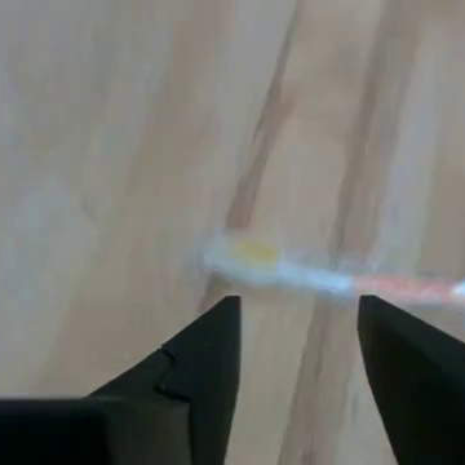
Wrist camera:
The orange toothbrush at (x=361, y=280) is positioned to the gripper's right.
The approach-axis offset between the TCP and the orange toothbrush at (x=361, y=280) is 8.4 centimeters.
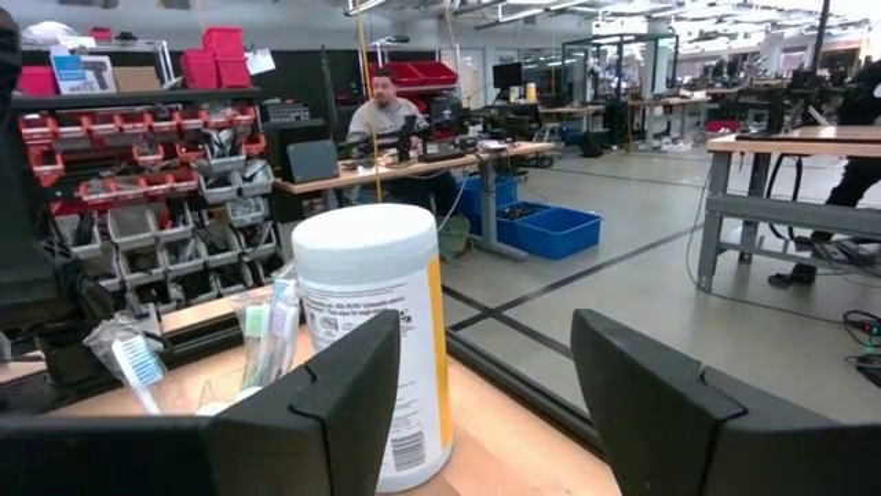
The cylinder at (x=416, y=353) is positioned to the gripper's left.
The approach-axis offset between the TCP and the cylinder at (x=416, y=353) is 17.6 centimeters.
